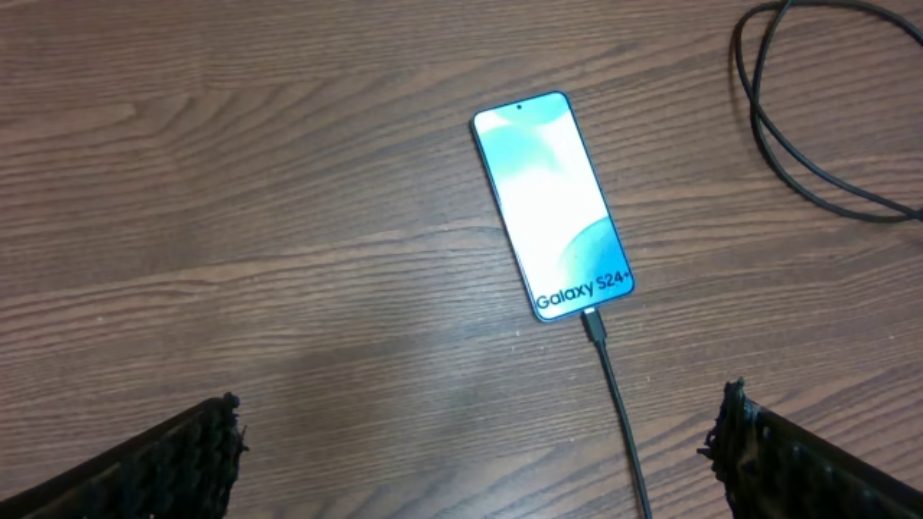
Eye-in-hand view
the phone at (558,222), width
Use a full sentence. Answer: The breadth of the phone at (558,222) is about 7.4 cm.
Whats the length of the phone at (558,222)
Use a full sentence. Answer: Physically, the phone at (558,222) is about 15.6 cm in length.
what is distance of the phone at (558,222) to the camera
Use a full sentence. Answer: Measured from the camera, the phone at (558,222) is 33.0 cm away.
